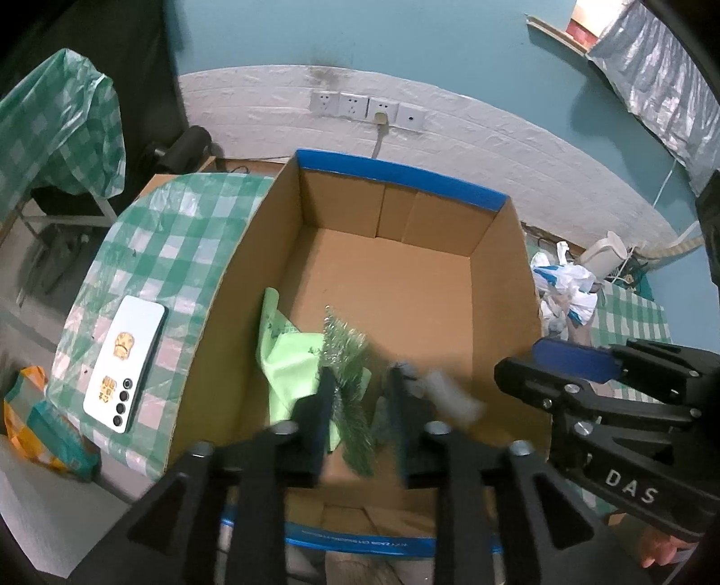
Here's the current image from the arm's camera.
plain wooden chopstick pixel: no plain wooden chopstick in view
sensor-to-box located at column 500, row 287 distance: 24.5 cm
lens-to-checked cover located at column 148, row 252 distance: 29.9 cm
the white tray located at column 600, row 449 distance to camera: no white tray in view
